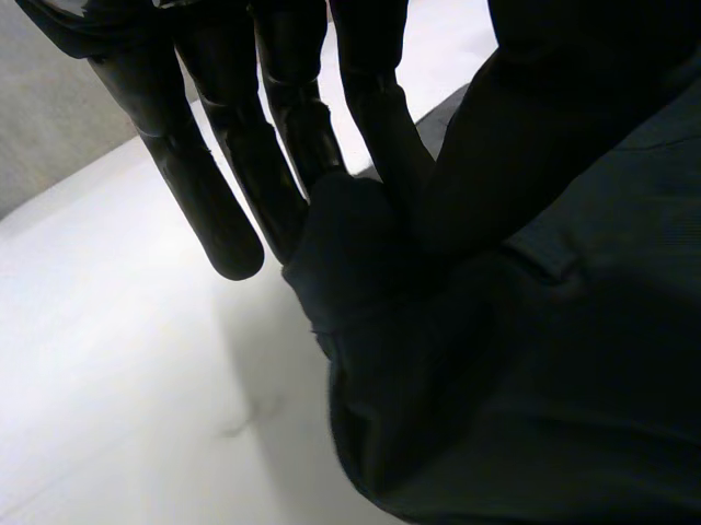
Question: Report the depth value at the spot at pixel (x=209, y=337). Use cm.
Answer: The depth is 19cm.

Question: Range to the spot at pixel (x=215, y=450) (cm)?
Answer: Roughly 15cm from the viewpoint.

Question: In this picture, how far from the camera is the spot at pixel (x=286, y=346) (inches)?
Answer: Depth: 7in.

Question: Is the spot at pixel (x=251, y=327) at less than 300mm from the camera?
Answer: yes

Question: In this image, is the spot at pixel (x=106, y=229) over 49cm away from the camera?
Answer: no

